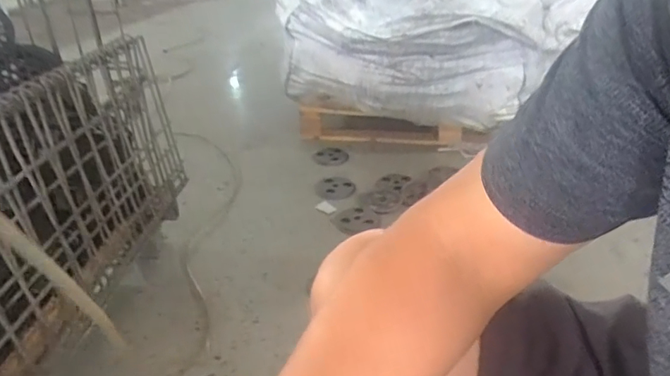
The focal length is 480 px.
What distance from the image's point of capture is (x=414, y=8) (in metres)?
1.25

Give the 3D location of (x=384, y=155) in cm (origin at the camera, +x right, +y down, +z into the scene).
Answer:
(16.7, -11.0, 160.0)

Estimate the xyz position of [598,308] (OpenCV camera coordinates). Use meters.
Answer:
(0.212, 0.097, 0.383)

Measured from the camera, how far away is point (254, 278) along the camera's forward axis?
1108 mm

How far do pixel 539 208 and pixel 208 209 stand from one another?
1204 millimetres

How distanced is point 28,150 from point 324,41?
3.122 feet

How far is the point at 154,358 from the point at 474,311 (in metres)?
0.77

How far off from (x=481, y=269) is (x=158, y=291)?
0.93 m

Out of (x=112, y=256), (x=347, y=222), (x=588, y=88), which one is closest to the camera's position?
(x=588, y=88)

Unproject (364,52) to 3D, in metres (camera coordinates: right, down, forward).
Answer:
(0.087, -0.394, 1.383)

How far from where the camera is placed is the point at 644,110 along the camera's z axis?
0.23 m

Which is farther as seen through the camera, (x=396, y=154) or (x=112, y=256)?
(x=396, y=154)

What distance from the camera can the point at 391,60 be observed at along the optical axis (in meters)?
1.35

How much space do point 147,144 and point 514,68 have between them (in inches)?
40.33

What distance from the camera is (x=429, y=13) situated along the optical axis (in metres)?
1.24

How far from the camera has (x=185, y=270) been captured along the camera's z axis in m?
1.15

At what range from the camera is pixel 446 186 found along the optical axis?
34.6 cm

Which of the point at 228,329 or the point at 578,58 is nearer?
the point at 578,58

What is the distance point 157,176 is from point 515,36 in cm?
100.0

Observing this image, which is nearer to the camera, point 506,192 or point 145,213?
point 506,192

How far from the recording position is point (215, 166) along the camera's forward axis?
1.55 meters

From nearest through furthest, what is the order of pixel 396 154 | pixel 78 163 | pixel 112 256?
pixel 78 163
pixel 112 256
pixel 396 154

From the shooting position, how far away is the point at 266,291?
1074mm
